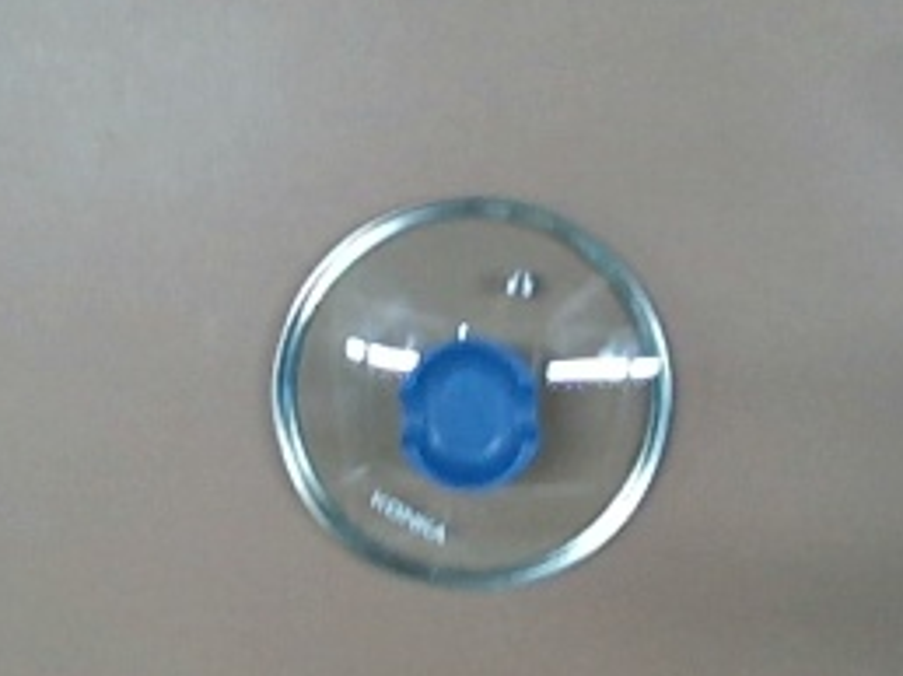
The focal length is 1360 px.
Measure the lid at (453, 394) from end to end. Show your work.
Actual span ≈ 17.4 cm
Opposite edges: (274, 394), (670, 394)
Span in the image = 670 - 274 = 396 px
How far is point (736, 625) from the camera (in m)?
0.61
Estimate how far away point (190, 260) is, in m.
0.59
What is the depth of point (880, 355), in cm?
59.3
